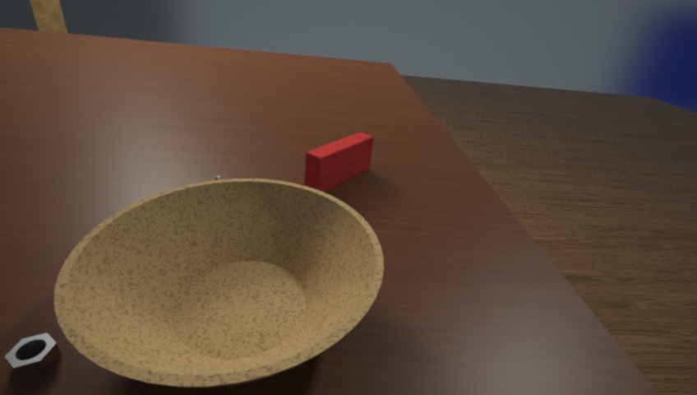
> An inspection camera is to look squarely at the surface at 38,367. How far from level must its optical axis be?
Approximately 0 deg.
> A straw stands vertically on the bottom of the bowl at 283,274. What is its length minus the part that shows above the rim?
Approximately 1.6 inches.
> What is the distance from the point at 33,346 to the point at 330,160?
Approximately 8.8 inches.
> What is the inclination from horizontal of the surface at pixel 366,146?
Approximately 90 deg.
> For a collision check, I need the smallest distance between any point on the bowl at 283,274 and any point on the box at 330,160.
Approximately 2.4 inches.
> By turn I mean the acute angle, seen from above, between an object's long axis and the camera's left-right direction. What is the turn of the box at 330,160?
Approximately 53 deg.
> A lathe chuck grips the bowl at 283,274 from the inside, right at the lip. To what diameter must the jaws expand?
Approximately 5.6 inches.
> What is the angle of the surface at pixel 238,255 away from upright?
Approximately 47 deg.
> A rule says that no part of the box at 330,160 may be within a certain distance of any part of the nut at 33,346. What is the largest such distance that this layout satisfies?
Approximately 8.0 inches.
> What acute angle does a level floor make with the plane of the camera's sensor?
Approximately 60 deg.
